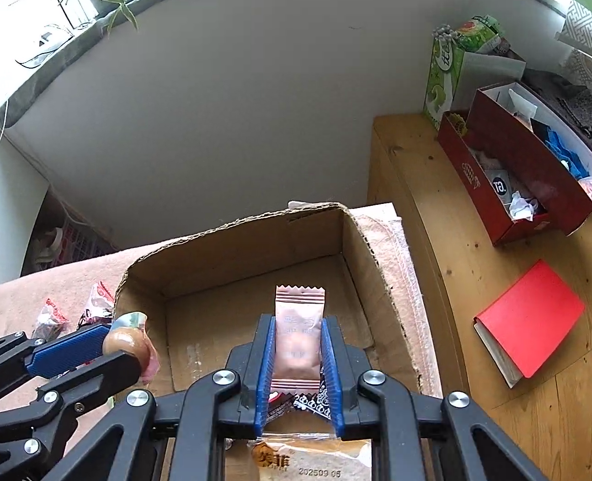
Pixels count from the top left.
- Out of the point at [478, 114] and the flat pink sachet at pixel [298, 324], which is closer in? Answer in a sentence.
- Out of the point at [478, 114] and the flat pink sachet at pixel [298, 324], closest to the camera is the flat pink sachet at pixel [298, 324].
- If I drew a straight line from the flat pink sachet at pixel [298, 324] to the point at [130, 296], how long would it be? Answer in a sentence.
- The real-world distance between the flat pink sachet at pixel [298, 324] and the point at [130, 296] is approximately 13.3 cm.
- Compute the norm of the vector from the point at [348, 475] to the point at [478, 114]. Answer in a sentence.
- The point at [348, 475] and the point at [478, 114] are 59.3 cm apart.
